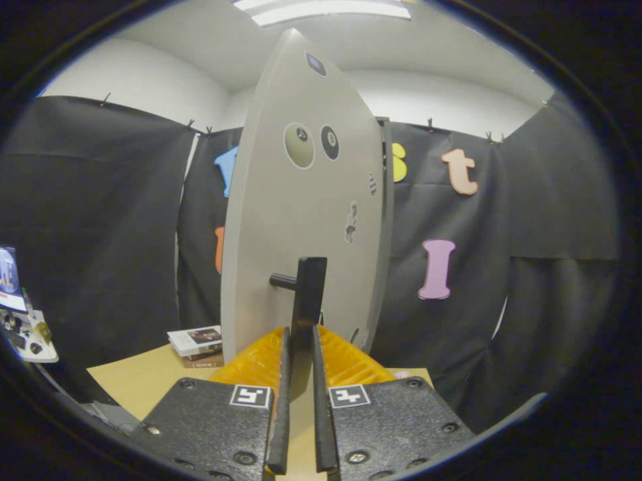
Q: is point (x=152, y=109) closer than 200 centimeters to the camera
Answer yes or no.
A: Yes.
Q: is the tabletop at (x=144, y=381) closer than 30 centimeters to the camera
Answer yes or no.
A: No.
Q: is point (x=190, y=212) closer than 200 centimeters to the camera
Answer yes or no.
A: Yes.
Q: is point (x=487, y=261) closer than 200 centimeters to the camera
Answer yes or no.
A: Yes.
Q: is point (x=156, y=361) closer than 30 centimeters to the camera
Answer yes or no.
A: No.
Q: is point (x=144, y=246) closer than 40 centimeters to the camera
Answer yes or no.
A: No.
